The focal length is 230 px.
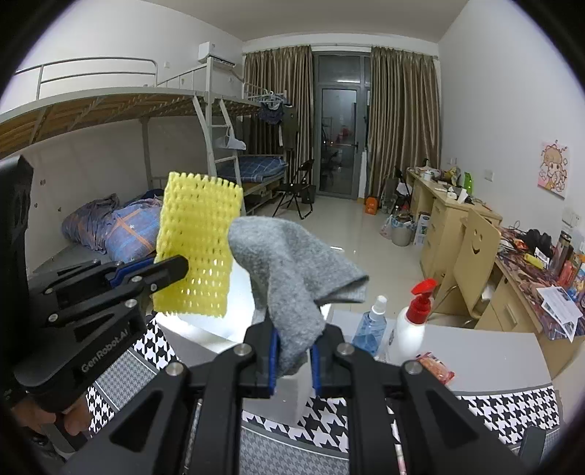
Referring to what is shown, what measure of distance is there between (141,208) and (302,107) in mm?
3041

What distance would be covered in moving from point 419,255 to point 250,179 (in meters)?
2.274

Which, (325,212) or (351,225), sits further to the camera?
(325,212)

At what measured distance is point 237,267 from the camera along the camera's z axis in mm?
327

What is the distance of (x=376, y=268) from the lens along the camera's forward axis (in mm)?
1918

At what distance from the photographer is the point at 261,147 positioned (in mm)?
3615

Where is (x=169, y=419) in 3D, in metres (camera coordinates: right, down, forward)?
(-0.034, 0.047, 0.041)

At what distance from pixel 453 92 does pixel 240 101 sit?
2.788m

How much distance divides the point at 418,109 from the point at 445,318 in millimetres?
3047

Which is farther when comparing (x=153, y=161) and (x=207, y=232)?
(x=153, y=161)

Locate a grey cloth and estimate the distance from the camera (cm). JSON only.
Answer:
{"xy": [292, 270], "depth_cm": 9.6}

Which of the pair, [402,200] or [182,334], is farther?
[402,200]

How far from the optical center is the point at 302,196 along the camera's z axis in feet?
10.869

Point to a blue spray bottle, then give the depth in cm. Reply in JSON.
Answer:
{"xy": [372, 329], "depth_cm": 30.7}

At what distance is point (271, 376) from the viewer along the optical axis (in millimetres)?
68

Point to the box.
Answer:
(219,329)

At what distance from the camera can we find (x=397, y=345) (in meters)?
0.233

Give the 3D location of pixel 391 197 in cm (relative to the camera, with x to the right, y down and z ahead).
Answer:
(141.8, -75.2, 296.5)

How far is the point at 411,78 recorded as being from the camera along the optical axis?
7.650ft

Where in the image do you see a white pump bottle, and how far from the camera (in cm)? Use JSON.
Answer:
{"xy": [409, 329], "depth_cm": 22.3}

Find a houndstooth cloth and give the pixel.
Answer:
(493,409)

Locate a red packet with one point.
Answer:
(434, 367)

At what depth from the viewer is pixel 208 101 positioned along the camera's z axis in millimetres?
1471
